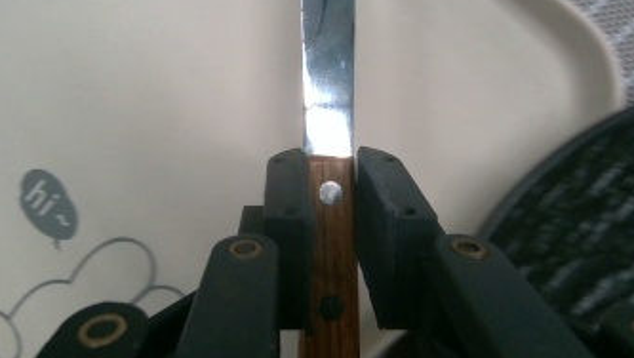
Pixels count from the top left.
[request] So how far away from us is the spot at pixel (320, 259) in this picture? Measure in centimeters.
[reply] approximately 9.3 cm
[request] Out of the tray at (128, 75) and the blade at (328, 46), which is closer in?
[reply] the blade
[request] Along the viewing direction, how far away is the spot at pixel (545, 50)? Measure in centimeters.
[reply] approximately 14.3 cm
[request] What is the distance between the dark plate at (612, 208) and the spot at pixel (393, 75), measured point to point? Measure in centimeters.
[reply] approximately 7.7 cm
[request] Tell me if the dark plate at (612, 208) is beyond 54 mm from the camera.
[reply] yep
